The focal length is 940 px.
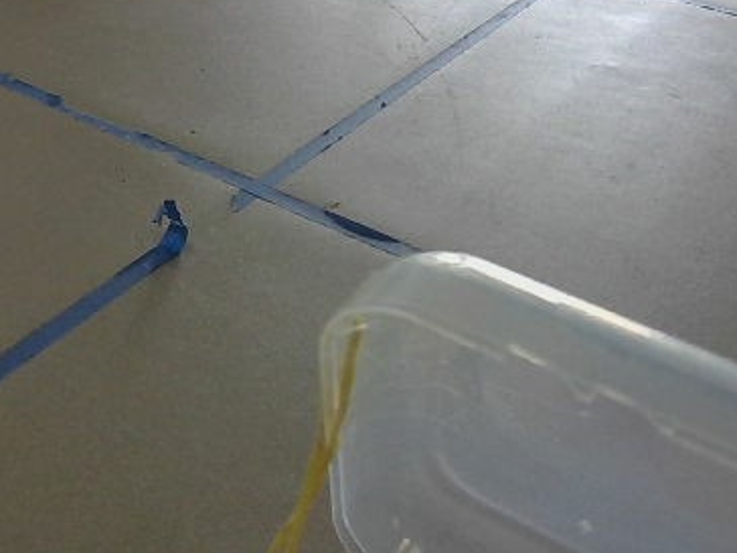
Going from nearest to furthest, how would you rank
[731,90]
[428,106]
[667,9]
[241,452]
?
1. [241,452]
2. [428,106]
3. [731,90]
4. [667,9]

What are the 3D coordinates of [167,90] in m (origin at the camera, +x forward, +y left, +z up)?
(0.518, 0.112, 0.104)

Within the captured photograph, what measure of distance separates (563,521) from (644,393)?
7.6 centimetres

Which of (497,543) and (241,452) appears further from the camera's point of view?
(241,452)

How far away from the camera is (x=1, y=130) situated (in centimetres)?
46.8

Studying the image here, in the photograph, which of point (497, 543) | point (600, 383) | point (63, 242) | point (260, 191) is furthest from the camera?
point (260, 191)

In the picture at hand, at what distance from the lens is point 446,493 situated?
0.234 metres

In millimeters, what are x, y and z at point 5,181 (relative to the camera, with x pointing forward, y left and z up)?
(431, 168, 44)

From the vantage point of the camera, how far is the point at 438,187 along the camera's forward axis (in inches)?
18.01

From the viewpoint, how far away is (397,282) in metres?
0.175

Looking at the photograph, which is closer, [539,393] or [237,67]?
[539,393]

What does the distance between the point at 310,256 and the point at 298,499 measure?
131 mm

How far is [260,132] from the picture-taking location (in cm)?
48.6

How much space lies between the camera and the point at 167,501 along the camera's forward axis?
0.297 m

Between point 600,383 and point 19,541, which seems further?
point 19,541

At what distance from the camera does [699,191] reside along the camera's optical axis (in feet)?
1.555

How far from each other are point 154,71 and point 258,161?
11.4cm

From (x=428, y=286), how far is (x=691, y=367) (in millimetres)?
46

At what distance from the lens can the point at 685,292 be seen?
1.326ft

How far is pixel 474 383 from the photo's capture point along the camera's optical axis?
8.21 inches

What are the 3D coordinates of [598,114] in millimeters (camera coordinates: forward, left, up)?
(534, -131, 92)

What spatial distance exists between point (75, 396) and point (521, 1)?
47.0 centimetres
